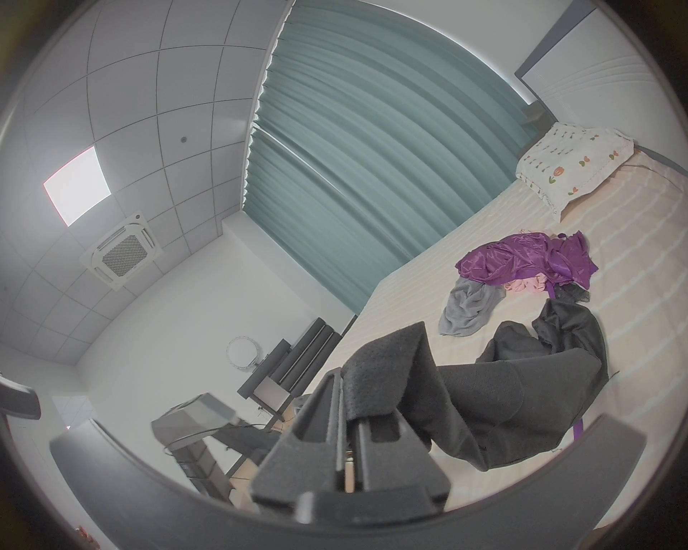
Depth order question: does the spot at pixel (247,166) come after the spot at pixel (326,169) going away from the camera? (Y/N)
Y.
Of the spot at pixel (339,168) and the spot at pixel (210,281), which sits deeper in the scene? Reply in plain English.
The spot at pixel (210,281) is deeper.
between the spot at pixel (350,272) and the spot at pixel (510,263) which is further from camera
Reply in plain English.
It would be the spot at pixel (350,272).
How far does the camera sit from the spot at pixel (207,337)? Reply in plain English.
I'd say 2.4 metres.
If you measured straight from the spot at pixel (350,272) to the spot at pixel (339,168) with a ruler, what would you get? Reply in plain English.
roughly 1.4 metres
